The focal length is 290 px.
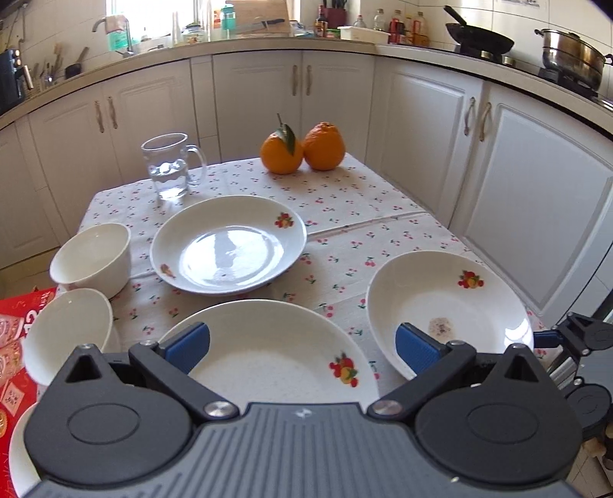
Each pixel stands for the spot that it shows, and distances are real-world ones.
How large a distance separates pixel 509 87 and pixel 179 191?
95.4 centimetres

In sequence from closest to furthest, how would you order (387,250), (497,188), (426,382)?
(426,382) < (387,250) < (497,188)

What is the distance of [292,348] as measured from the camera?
0.237m

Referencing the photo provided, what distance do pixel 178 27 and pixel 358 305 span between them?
160.0 centimetres

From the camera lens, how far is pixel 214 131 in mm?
1100

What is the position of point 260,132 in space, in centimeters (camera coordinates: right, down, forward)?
(-19.4, -56.0, 118.5)

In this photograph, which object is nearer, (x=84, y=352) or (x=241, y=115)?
(x=84, y=352)

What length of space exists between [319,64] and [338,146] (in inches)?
33.39

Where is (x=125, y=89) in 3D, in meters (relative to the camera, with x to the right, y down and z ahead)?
(-0.701, -0.658, 0.814)

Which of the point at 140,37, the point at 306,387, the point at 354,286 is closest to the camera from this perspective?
the point at 306,387

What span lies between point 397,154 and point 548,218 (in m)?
0.776

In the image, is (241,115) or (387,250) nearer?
(387,250)

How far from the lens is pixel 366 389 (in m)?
0.190

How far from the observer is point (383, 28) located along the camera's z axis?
1.160 metres

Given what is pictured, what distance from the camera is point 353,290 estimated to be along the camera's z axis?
0.307m

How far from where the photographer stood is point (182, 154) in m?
0.415

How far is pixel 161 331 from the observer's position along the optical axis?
0.839 feet

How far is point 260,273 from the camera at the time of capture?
31.7 centimetres

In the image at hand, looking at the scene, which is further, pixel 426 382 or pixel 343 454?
pixel 426 382

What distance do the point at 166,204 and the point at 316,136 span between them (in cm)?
29.3

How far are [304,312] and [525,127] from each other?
2.876 feet

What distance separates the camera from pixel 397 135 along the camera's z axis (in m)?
1.182

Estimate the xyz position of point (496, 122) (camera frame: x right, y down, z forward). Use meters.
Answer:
(0.627, -0.439, 0.696)
